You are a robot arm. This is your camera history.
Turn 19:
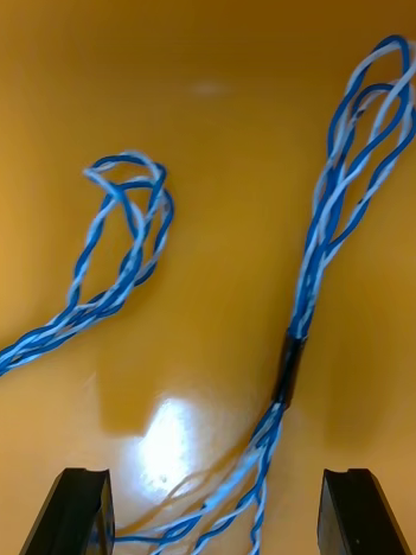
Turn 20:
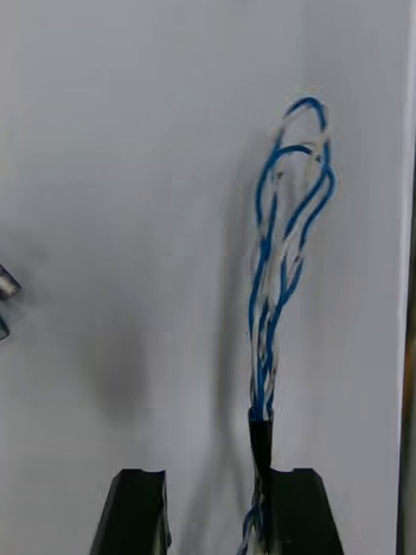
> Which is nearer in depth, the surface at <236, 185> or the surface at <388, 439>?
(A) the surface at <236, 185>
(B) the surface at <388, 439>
A
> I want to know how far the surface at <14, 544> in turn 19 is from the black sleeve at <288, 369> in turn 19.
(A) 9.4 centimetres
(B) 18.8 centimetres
A
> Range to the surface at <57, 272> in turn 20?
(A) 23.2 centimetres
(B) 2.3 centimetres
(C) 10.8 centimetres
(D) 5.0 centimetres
C
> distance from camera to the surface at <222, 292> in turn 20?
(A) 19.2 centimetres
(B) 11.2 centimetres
B
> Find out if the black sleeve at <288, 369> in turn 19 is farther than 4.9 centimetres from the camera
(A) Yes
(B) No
A
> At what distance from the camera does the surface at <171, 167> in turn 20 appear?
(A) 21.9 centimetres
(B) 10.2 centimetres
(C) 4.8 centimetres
B
